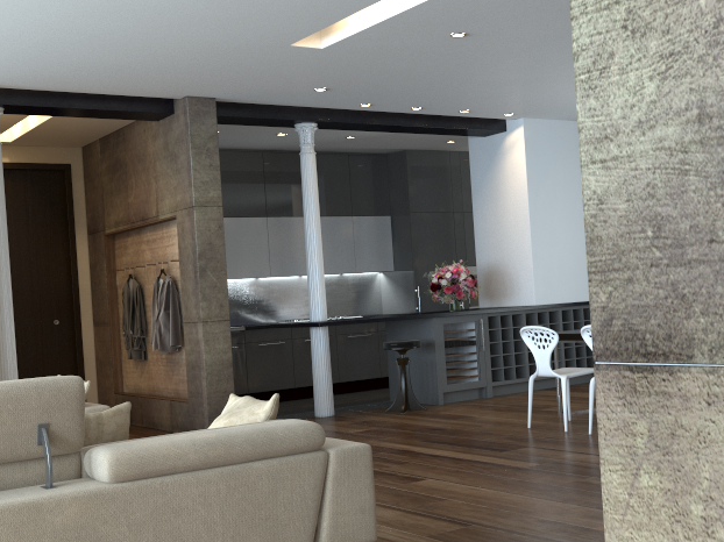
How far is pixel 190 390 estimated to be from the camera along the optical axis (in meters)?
9.38

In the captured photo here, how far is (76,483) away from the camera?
347cm

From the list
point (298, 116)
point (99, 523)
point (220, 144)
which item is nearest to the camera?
point (99, 523)

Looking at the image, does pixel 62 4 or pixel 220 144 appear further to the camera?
pixel 220 144

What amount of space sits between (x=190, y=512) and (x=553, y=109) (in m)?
8.16

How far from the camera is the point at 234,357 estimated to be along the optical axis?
1173 centimetres

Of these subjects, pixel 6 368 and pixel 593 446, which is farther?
pixel 6 368

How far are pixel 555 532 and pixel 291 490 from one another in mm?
1567

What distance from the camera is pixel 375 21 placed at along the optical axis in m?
7.07

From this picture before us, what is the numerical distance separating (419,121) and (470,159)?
1.39 metres

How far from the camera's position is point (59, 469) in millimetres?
3553

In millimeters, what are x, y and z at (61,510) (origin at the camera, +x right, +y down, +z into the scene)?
(-932, 745, 3284)

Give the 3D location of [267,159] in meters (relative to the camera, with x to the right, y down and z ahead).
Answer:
(-1.13, -1.33, 12.56)

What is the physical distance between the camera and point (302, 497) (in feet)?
12.2

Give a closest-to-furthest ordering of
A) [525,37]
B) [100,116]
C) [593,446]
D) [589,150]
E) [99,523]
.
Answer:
[589,150]
[99,523]
[593,446]
[525,37]
[100,116]

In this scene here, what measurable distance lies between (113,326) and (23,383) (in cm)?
788

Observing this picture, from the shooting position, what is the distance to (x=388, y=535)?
490cm

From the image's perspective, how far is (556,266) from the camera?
1136 centimetres

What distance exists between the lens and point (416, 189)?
1318cm

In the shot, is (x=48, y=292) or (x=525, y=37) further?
(x=48, y=292)

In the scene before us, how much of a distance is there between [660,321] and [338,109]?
8.92 metres

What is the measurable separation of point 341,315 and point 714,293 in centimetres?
1154

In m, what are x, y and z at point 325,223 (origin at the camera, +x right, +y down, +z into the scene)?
(-0.45, -0.58, 12.93)
